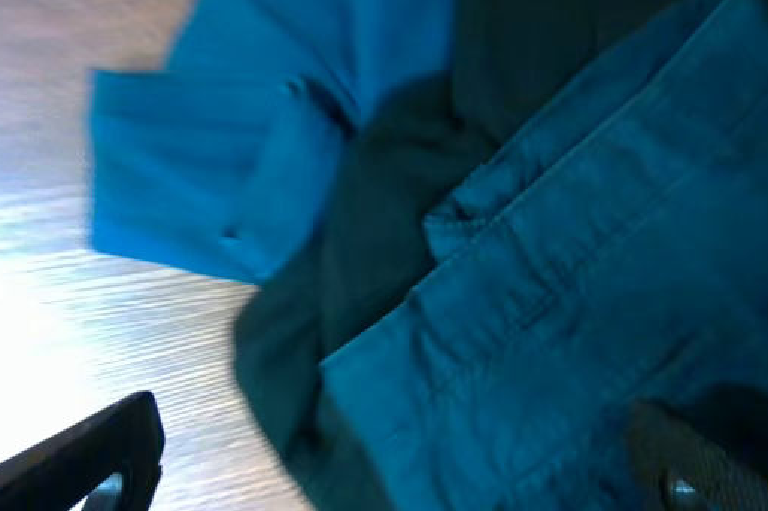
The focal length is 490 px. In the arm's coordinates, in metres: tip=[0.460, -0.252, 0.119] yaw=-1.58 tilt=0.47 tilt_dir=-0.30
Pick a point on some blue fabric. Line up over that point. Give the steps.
Blue fabric: pixel (658, 243)
Spot straight below the gripper: (369, 336)
Gap right in the picture: about 0.119 m
Gap up in the picture: about 0.037 m
Picture right, in the arm's axes = (cos(yaw), sin(yaw)) = (cos(-1.58), sin(-1.58)) = (-0.009, -1.000)
Picture up, in the arm's axes = (-sin(yaw), cos(yaw)) = (1.000, -0.009)
Move = gap right * picture right + gap up * picture up = 0.119 * (-0.009, -1.000) + 0.037 * (1.000, -0.009) = (0.036, -0.119) m
Goal = tip + move = (0.460, -0.252) + (0.036, -0.119) = (0.496, -0.371) m
Distance to move = sqrt(0.036^2 + (-0.119)^2) = 0.124 m
Lined up before the move (within 0.02 m)? 0.124 >= 0.02, so no
